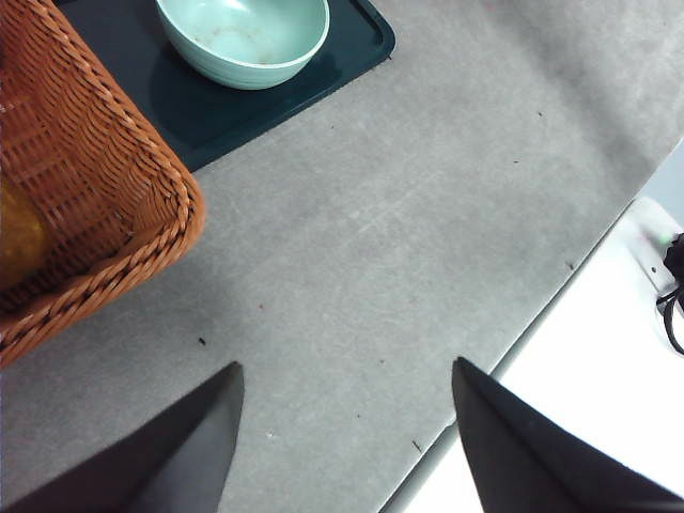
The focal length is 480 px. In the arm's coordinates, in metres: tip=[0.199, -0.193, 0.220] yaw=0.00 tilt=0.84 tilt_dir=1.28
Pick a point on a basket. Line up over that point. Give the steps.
Basket: pixel (87, 214)
Going straight down, the gripper lands at: (254, 439)
Gap right in the picture ≈ -0.113 m
Gap up in the picture ≈ 0.126 m
Picture right, in the arm's axes = (cos(yaw), sin(yaw)) = (cos(0.00), sin(0.00)) = (1.000, 0.000)
Picture up, in the arm's axes = (-sin(yaw), cos(yaw)) = (0.000, 1.000)
Move = gap right * picture right + gap up * picture up = -0.113 * (1.000, 0.000) + 0.126 * (0.000, 1.000) = (-0.113, 0.126) m
Goal = tip + move = (0.199, -0.193) + (-0.113, 0.126) = (0.086, -0.067) m
Distance to move = sqrt((-0.113)^2 + 0.126^2) = 0.169 m
Lined up before the move (within 0.02 m)? 0.169 >= 0.02, so no
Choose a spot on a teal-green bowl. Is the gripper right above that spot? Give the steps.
Teal-green bowl: pixel (244, 36)
Going straight down, the gripper lands at: (254, 439)
Gap right in the picture ≈ -0.034 m
Gap up in the picture ≈ 0.303 m
Picture right, in the arm's axes = (cos(yaw), sin(yaw)) = (cos(0.00), sin(0.00)) = (1.000, 0.000)
Picture up, in the arm's axes = (-sin(yaw), cos(yaw)) = (0.000, 1.000)
Move = gap right * picture right + gap up * picture up = -0.034 * (1.000, 0.000) + 0.303 * (0.000, 1.000) = (-0.034, 0.303) m
Goal = tip + move = (0.199, -0.193) + (-0.034, 0.303) = (0.165, 0.110) m
Distance to move = sqrt((-0.034)^2 + 0.303^2) = 0.305 m
Lined up (within 0.02 m)? 0.305 >= 0.02, so no
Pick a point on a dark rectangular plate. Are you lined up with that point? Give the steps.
Dark rectangular plate: pixel (215, 107)
Going straight down, the gripper lands at: (254, 439)
Gap right in the picture ≈ -0.049 m
Gap up in the picture ≈ 0.230 m
Picture right, in the arm's axes = (cos(yaw), sin(yaw)) = (cos(0.00), sin(0.00)) = (1.000, 0.000)
Picture up, in the arm's axes = (-sin(yaw), cos(yaw)) = (0.000, 1.000)
Move = gap right * picture right + gap up * picture up = -0.049 * (1.000, 0.000) + 0.230 * (0.000, 1.000) = (-0.049, 0.230) m
Goal = tip + move = (0.199, -0.193) + (-0.049, 0.230) = (0.150, 0.037) m
Distance to move = sqrt((-0.049)^2 + 0.230^2) = 0.235 m
Lined up (within 0.02 m)? 0.235 >= 0.02, so no
